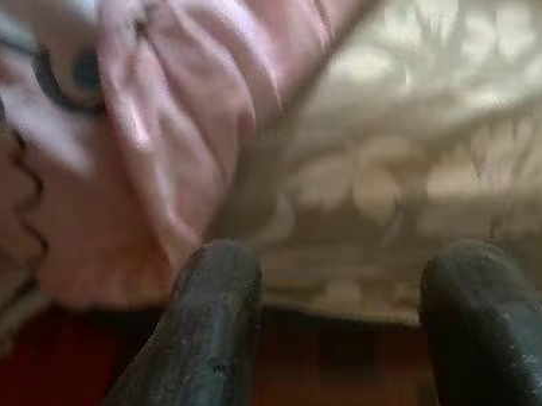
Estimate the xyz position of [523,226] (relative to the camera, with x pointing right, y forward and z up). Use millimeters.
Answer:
(178, 368, -16)

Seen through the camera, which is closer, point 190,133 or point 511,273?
point 511,273

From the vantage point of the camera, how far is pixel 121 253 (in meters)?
0.329

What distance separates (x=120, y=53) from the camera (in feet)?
0.889

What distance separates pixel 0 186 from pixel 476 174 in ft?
0.963

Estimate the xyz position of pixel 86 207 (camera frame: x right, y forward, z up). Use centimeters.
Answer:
(-10.8, 32.2, -0.3)

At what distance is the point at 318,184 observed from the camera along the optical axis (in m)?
0.347

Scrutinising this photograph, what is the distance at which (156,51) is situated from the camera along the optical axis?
0.276 meters

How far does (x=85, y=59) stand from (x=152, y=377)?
0.847 feet

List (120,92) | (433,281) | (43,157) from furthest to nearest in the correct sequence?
(43,157) > (120,92) > (433,281)

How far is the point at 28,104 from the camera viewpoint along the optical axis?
0.306 meters

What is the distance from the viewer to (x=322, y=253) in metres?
0.402

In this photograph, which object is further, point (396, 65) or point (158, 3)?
point (396, 65)

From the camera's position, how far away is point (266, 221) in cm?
37.2

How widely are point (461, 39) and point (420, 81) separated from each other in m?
0.035

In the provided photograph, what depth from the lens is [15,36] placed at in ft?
1.008

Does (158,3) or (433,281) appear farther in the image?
(158,3)

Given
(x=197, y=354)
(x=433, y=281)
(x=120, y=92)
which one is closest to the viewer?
(x=197, y=354)

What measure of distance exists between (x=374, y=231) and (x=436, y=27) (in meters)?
0.138

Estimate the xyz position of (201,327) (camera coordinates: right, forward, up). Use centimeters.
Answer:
(-0.9, 6.9, -1.6)

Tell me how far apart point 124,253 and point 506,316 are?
28.6 cm

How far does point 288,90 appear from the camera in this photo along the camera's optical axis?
316 mm
